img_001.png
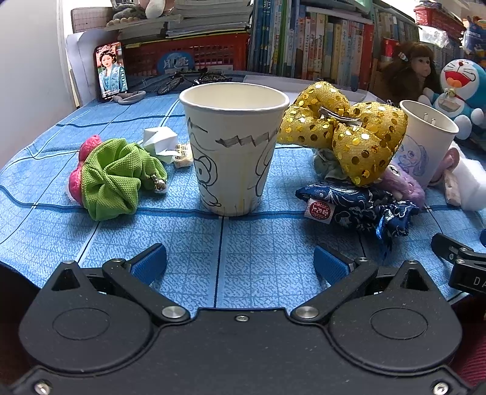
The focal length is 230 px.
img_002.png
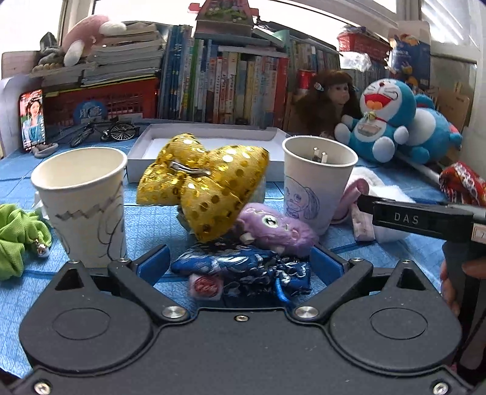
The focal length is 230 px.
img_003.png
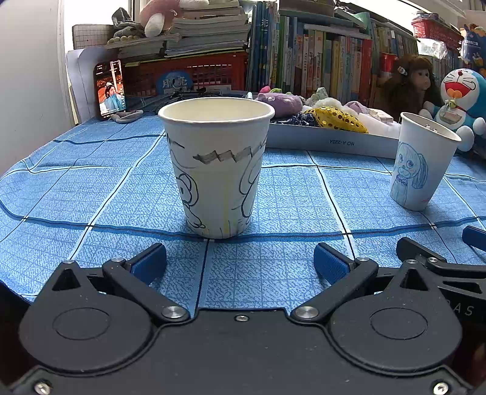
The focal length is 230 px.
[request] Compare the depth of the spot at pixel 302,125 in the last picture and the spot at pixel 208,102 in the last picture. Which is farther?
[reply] The spot at pixel 302,125 in the last picture.
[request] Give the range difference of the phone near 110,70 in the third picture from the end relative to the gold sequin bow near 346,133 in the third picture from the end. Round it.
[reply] 0.29 m.
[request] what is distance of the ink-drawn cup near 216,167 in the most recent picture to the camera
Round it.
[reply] 0.13 m.
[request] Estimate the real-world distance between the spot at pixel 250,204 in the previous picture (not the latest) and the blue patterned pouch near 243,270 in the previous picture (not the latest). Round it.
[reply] 0.08 m.
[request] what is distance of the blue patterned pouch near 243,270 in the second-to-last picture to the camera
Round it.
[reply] 0.13 m.
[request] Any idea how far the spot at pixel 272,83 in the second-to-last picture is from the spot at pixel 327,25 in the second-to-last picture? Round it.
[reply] 0.44 m.
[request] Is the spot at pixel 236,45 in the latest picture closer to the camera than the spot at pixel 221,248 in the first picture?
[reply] No.
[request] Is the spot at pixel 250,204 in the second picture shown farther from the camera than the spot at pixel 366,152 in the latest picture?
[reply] No.
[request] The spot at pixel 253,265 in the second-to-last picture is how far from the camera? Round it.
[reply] 0.14 m.
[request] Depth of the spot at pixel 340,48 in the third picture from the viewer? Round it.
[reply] 0.51 m.
